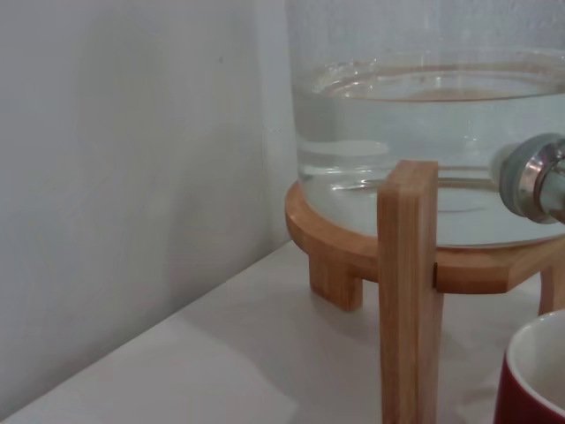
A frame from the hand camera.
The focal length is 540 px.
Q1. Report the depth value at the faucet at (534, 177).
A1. ~19.2 cm

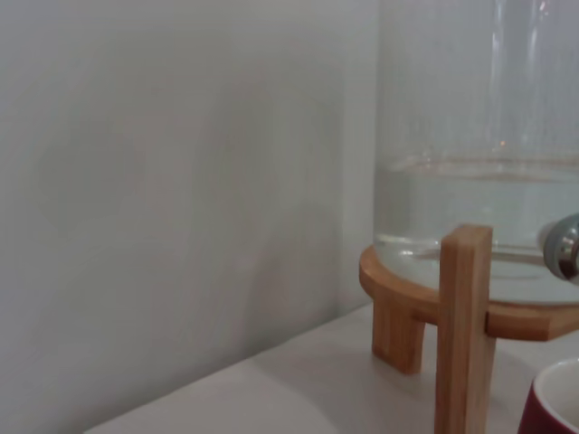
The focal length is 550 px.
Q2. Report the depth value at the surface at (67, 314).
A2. ~33.1 cm

